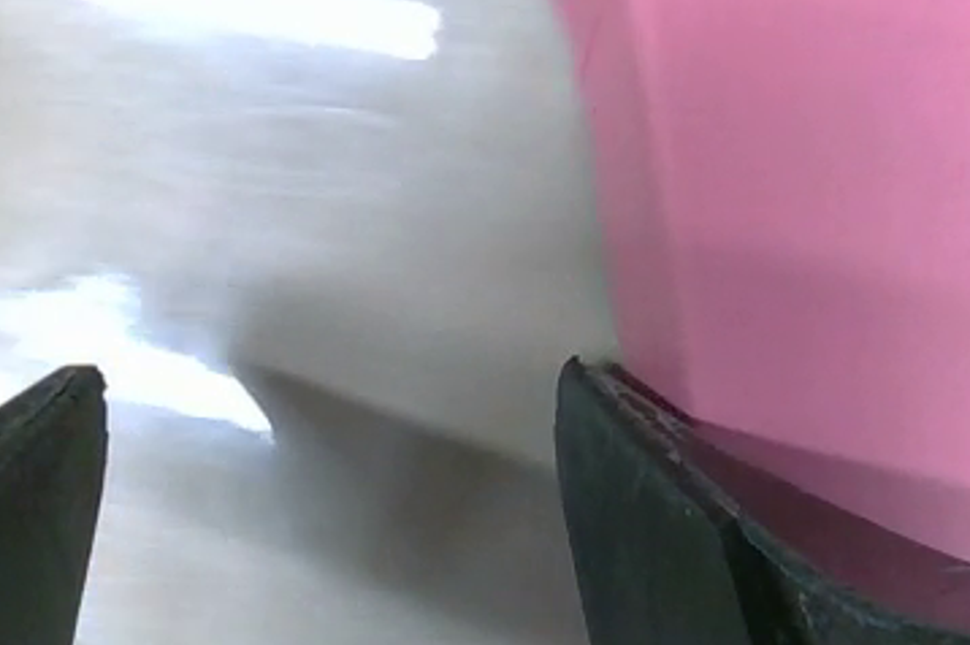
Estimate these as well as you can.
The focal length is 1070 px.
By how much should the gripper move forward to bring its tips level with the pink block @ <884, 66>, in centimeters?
1.4 cm
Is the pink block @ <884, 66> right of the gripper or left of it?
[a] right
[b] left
a
